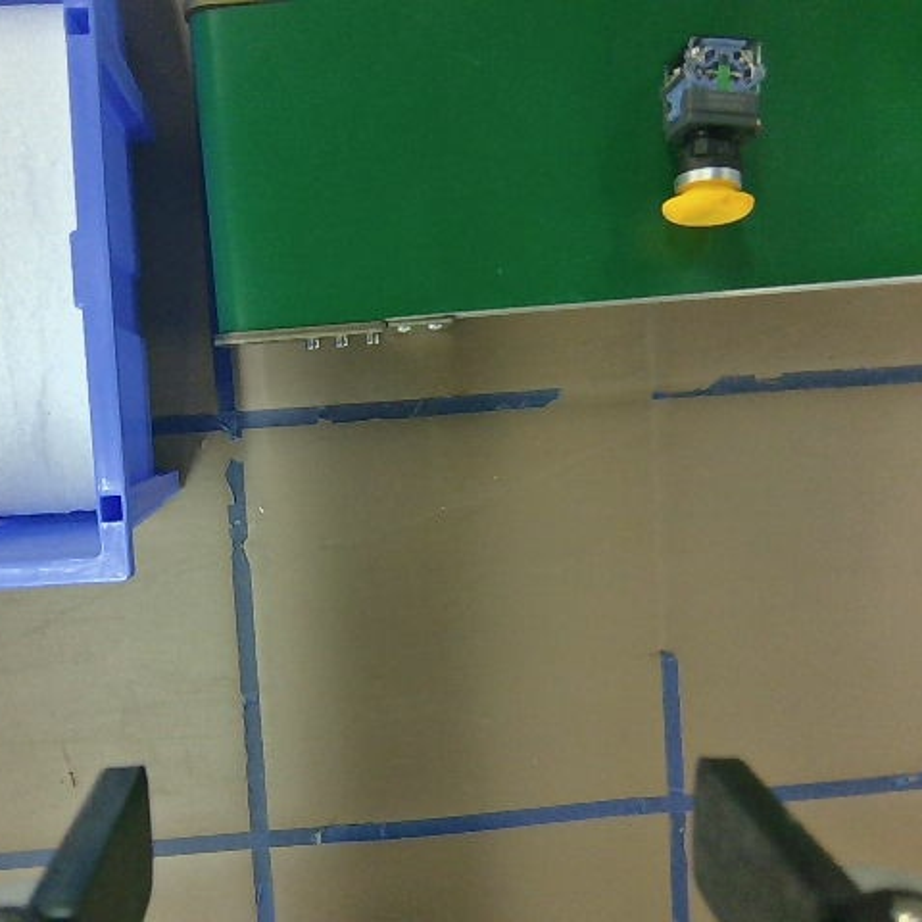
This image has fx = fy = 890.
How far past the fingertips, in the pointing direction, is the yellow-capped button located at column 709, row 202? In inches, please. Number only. 10.2
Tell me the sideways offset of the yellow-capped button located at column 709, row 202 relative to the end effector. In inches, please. right 6.0
